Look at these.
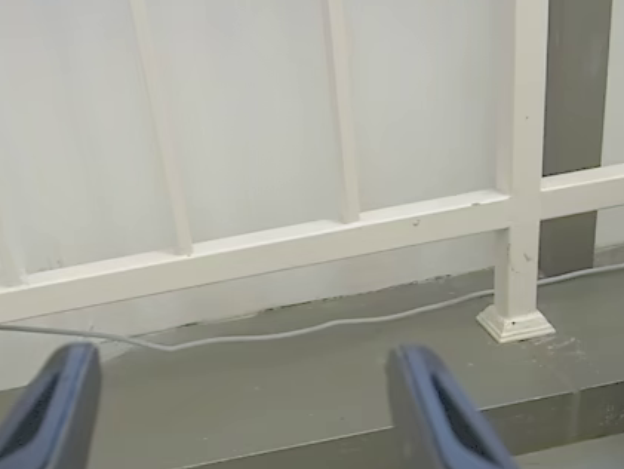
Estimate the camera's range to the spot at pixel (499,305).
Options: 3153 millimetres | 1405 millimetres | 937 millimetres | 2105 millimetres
937 millimetres
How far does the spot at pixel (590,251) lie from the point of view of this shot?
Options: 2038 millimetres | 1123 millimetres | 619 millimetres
1123 millimetres
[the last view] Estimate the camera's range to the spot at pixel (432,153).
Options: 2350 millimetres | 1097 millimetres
1097 millimetres
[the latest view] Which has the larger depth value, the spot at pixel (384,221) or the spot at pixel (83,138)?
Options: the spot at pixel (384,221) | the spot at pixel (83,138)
the spot at pixel (83,138)
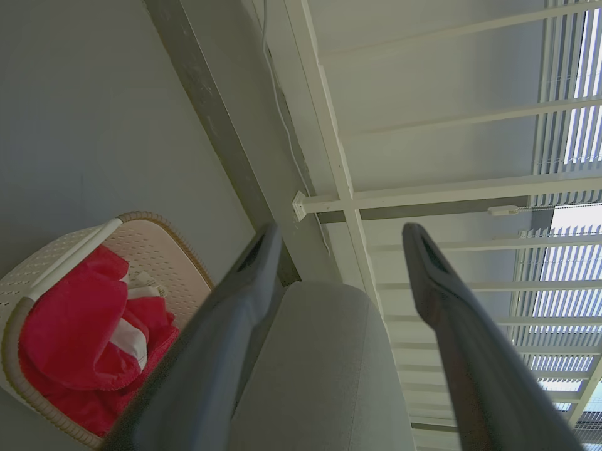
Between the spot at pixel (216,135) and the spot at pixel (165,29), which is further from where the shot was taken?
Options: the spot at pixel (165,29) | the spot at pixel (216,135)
the spot at pixel (216,135)
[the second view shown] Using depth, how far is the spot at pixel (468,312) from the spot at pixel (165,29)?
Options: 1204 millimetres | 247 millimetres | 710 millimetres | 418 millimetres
710 millimetres
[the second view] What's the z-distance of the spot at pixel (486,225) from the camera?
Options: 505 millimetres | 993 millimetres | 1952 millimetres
993 millimetres
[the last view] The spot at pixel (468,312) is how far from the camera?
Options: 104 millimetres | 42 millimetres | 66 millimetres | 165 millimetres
66 millimetres
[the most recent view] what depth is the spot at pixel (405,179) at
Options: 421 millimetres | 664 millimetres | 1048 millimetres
1048 millimetres
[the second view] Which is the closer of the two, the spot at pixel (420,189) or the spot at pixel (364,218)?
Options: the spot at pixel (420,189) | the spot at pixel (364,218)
the spot at pixel (420,189)
